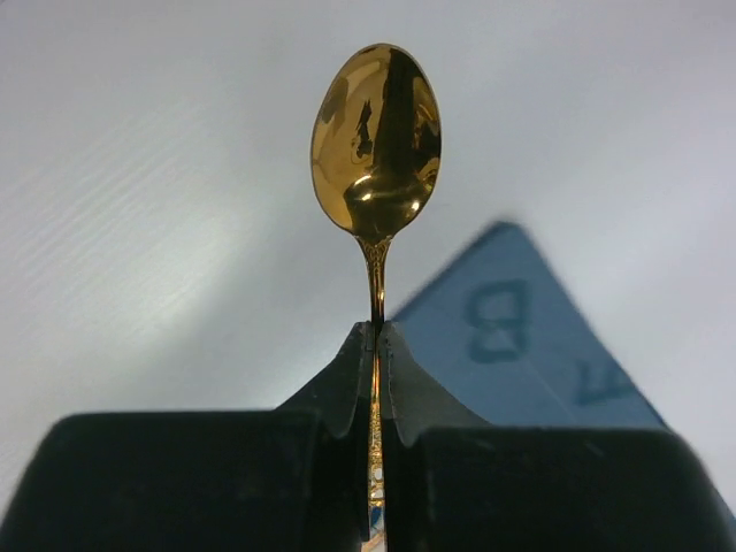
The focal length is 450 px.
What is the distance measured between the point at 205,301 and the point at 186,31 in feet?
0.47

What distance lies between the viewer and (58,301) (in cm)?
24.0

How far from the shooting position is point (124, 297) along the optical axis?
0.25m

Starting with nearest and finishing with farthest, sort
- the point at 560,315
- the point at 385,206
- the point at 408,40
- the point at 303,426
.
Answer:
the point at 303,426
the point at 385,206
the point at 408,40
the point at 560,315

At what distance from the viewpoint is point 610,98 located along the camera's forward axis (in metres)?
0.29

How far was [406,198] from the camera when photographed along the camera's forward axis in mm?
118

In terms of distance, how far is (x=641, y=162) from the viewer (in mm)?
301

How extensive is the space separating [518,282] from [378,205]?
0.668 ft

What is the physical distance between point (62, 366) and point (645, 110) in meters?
0.39

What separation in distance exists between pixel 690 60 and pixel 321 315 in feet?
0.97

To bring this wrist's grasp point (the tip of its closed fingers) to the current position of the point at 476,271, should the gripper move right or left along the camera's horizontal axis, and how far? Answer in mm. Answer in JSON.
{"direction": "right", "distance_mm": 65}

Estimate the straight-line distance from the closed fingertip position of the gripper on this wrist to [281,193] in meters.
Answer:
0.14

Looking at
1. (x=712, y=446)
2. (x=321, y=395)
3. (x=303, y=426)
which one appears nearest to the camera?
(x=303, y=426)

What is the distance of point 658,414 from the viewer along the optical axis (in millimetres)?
346

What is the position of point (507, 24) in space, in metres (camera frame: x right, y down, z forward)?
(0.080, -0.150, 0.265)

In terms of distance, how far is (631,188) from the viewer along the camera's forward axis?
0.995 feet

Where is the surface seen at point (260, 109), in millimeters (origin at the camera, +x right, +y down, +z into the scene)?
(-62, -91, 244)

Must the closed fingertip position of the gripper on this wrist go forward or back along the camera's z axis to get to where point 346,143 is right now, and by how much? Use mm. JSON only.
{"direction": "back", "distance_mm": 36}

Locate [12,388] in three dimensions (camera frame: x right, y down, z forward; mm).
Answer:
(-198, 61, 243)

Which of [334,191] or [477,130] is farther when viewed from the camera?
[477,130]

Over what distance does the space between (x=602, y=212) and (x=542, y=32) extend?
0.397 ft

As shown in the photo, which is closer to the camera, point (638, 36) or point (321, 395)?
point (321, 395)

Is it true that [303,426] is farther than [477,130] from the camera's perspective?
No

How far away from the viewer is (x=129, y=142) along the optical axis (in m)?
0.23

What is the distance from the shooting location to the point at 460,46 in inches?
10.29

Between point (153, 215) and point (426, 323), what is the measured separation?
0.563ft

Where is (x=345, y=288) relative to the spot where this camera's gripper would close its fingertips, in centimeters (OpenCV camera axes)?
(-1.8, -1.2, 12.4)
